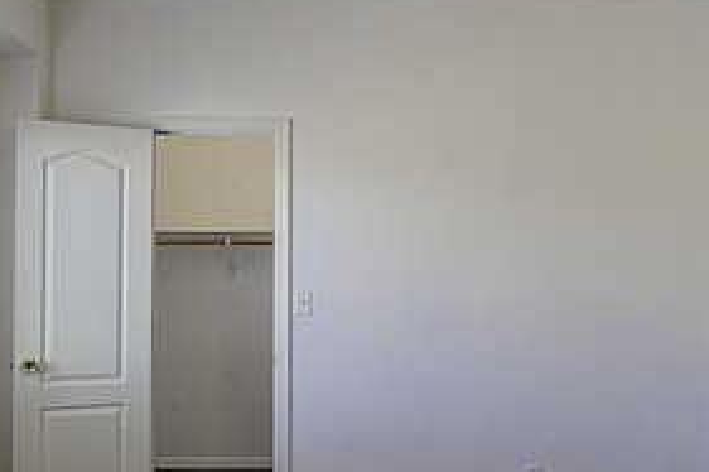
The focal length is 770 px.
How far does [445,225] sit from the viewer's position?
3730mm

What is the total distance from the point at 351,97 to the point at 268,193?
1.64 m

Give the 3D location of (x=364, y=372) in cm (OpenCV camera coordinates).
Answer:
(5, 66, 368)

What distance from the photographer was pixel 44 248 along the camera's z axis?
346 cm

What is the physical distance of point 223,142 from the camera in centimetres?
526

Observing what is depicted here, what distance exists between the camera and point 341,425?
144 inches

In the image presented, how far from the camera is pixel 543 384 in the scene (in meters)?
3.71

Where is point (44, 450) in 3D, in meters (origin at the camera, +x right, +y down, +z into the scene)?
(-1.39, 0.97, 3.43)

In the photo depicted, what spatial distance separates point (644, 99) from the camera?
382 centimetres

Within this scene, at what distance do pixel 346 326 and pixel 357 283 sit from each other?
21cm

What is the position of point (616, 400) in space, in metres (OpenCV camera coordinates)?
(1.27, 0.80, 3.72)

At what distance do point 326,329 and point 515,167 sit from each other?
1.20m

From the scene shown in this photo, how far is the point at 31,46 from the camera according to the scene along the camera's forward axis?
345cm

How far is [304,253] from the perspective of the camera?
12.1 feet

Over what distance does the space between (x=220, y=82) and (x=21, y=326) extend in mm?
1454

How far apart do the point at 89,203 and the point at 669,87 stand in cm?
283

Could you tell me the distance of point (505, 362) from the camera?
146 inches

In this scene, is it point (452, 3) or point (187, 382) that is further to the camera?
point (187, 382)

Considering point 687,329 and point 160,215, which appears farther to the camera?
point 160,215

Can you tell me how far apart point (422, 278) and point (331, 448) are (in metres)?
0.92

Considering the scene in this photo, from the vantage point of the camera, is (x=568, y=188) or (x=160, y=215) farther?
(x=160, y=215)
